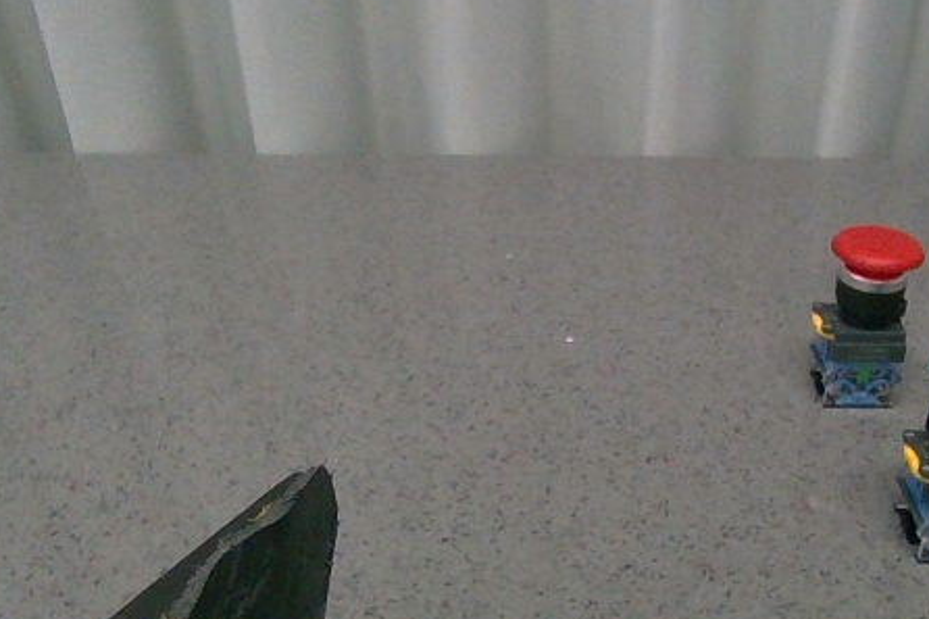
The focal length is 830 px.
Question: Sorting detections by x ascending, would the red-capped push button seen at x=873, y=253 come after or before an object sitting exactly at the image centre?
Answer: after

Question: Would nudging the camera rightward bring the red-capped push button seen at x=873, y=253 closer to the middle of the view?
Answer: yes

